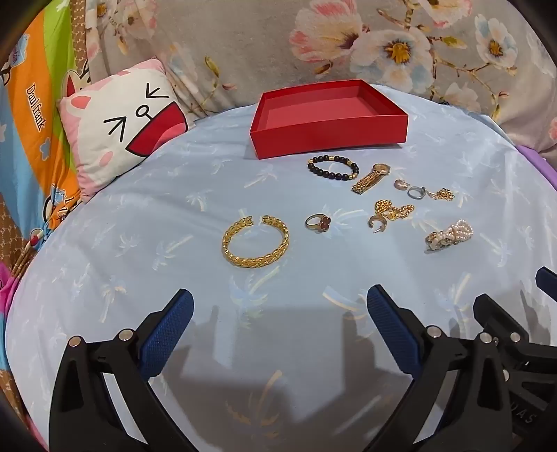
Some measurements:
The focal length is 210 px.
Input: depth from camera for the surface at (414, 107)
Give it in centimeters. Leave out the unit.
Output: 35.1
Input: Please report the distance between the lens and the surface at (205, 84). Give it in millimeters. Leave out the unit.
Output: 489
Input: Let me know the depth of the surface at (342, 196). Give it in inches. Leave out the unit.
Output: 8.8
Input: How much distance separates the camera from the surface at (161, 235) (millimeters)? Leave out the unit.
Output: 220
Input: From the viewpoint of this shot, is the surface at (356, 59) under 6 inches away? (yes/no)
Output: no
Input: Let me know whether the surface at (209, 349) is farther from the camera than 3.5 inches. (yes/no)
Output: yes
